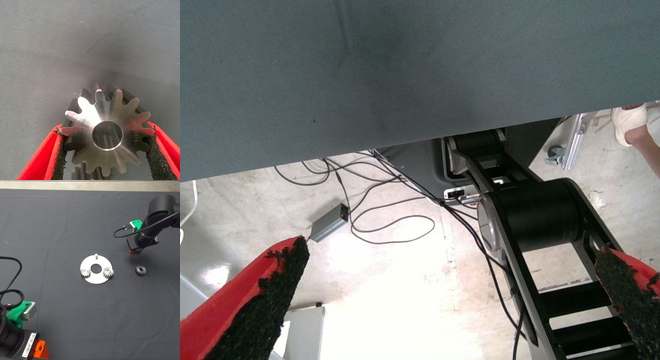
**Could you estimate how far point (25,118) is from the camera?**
13.7 cm.

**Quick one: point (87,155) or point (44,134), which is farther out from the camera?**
Point (44,134).

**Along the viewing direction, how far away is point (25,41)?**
11.7 cm.

